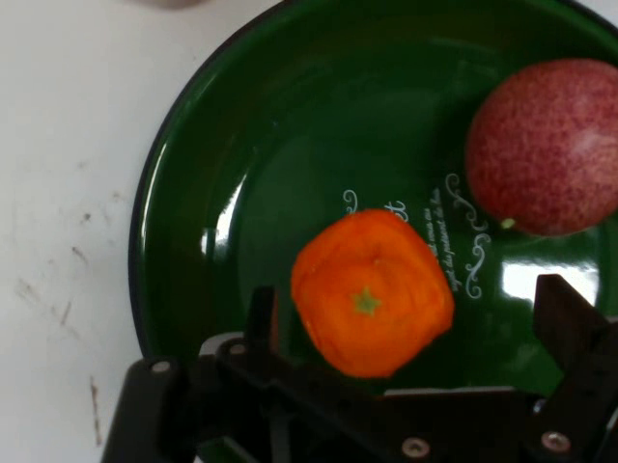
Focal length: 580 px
Locate any fruit with one point. Answer "N/A" if you can't see it.
=> (x=546, y=145)
What distance is the green plate at (x=184, y=242) from the camera at? Roughly is fine. Reply in plain English. Answer "N/A" if you can't see it.
=> By my estimate, the green plate at (x=184, y=242) is 24 cm from the camera.
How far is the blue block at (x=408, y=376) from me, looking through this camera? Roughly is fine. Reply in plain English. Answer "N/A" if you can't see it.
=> N/A
Work out how far point (x=361, y=147) is from point (x=239, y=369). Roughly is fine. Reply in plain English.
=> The segment joining point (x=361, y=147) and point (x=239, y=369) has a length of 14 cm.
